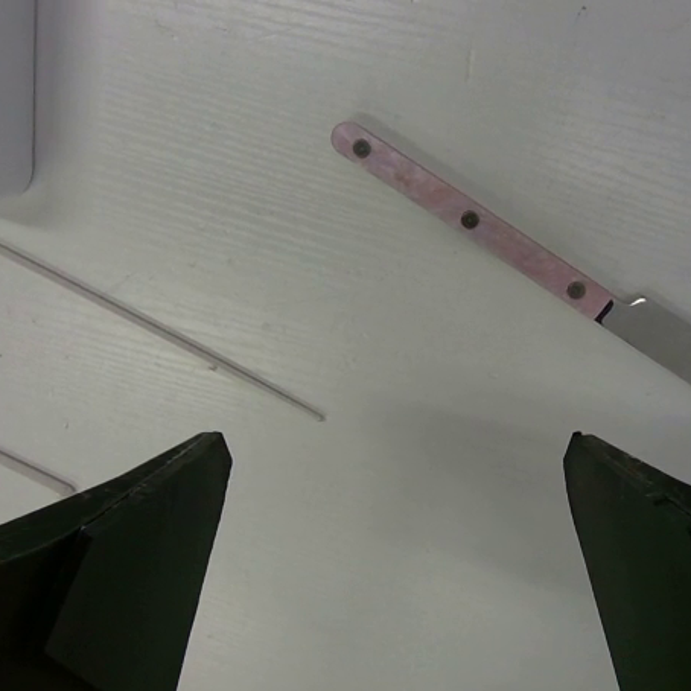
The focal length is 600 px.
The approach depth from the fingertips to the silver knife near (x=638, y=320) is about 3.0 inches.
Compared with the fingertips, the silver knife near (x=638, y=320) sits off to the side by 3.6 inches to the right.
